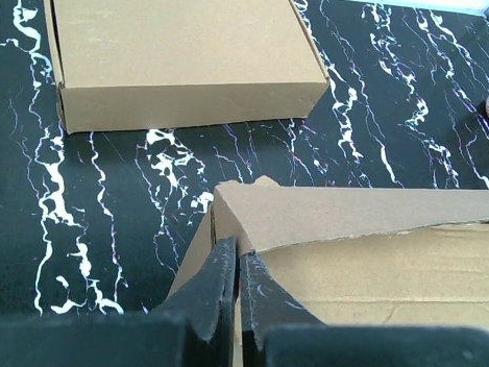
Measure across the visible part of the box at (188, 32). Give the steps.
Physical span ≈ 26.1 cm
Endpoints: (49, 40), (304, 27)
Apparent span = √((304 - 49)² + (40 - 27)²) = 255 px
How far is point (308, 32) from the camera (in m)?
0.446
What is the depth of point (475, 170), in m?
0.515
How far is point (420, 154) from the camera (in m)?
0.499
